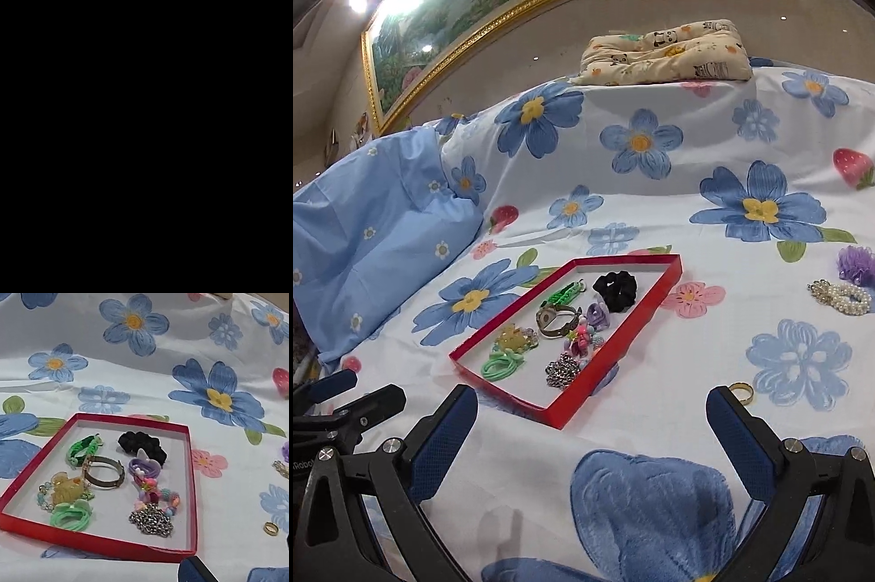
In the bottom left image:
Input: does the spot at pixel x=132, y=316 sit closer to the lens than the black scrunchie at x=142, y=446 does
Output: No
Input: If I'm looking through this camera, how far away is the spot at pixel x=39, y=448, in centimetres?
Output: 37.5 cm
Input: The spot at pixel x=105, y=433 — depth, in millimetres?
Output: 456 mm
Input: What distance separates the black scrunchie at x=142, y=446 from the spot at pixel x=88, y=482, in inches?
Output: 4.4 in
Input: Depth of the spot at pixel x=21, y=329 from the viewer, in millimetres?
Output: 561 mm
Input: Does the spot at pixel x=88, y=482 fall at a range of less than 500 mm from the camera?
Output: Yes
